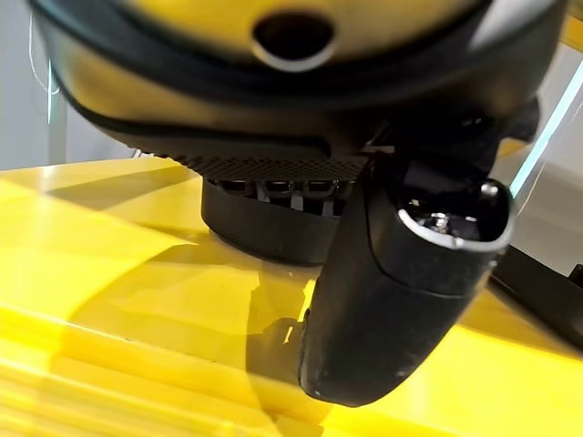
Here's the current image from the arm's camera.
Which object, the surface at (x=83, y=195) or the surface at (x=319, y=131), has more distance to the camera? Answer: the surface at (x=83, y=195)
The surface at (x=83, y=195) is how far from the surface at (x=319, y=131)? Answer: 21.3 centimeters
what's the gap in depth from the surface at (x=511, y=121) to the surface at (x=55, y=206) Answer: 11.7 centimeters
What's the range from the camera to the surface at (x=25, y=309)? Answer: 10.2 centimeters
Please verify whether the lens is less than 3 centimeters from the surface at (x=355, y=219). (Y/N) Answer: N
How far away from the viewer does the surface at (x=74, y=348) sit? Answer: 10.3 centimeters
